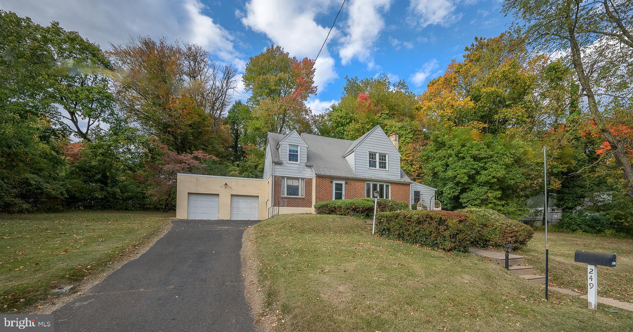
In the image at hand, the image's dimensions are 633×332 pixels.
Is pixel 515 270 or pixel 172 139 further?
pixel 172 139

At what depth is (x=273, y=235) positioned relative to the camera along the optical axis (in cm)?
1095

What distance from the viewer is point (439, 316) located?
14.3 ft

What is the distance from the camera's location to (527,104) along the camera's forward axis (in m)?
14.9

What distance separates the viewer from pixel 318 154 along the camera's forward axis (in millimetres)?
20094

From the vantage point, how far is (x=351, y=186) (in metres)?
18.6

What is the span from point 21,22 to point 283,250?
24970 millimetres

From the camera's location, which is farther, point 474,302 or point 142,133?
point 142,133

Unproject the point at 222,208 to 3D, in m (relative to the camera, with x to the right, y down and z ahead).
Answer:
(-6.48, 2.92, 18.23)

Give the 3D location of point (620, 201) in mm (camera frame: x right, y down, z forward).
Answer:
(20453, 2354, 17734)

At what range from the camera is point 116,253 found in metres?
7.84

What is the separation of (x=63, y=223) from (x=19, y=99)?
9886mm

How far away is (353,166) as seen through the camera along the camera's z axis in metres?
19.4

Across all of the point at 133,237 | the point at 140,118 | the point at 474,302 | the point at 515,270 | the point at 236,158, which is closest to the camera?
the point at 474,302

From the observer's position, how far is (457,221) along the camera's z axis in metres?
8.44

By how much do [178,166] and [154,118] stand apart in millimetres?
7875

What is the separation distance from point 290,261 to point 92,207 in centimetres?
2198

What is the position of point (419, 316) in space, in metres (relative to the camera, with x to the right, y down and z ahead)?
(1.69, 2.46, 4.32)

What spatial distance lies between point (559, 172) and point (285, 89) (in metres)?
27.0

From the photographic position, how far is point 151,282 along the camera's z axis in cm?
608

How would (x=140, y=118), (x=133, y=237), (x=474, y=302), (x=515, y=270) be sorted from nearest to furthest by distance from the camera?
(x=474, y=302)
(x=515, y=270)
(x=133, y=237)
(x=140, y=118)

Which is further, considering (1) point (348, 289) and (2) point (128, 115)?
(2) point (128, 115)

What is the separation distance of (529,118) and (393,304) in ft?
62.3
